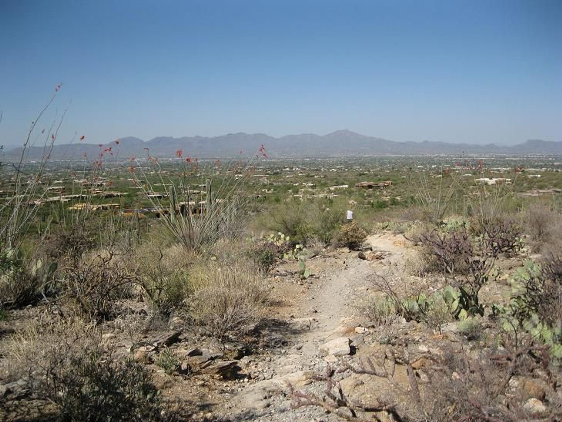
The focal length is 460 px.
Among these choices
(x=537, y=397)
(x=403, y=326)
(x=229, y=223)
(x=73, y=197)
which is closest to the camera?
(x=537, y=397)

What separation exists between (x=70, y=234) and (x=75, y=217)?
2.10 metres

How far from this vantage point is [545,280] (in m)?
5.00

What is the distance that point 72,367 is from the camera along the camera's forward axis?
3520 millimetres

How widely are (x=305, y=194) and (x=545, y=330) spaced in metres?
22.2

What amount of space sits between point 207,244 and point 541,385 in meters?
6.91

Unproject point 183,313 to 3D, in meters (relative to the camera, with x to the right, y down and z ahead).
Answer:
(-1.19, 1.26, 5.71)

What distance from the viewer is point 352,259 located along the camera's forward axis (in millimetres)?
10836

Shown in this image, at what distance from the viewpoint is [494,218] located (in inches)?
451

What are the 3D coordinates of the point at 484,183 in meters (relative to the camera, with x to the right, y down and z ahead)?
(6.26, -0.85, 14.28)

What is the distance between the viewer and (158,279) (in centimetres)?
633

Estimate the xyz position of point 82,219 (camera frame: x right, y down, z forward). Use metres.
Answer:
(-3.35, 0.15, 7.82)

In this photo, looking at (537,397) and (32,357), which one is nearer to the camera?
(537,397)

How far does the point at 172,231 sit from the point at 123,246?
1371 millimetres

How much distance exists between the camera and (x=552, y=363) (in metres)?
3.71

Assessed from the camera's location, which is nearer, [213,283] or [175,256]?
[213,283]

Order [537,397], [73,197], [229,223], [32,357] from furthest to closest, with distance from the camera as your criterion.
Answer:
[229,223] > [73,197] > [32,357] > [537,397]

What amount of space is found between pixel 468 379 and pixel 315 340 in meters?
2.89

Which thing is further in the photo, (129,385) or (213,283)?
(213,283)

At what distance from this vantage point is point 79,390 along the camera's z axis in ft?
10.9

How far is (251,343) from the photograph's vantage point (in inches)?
217

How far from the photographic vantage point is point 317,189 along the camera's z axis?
128 feet

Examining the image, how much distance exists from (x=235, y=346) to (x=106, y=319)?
1671 mm
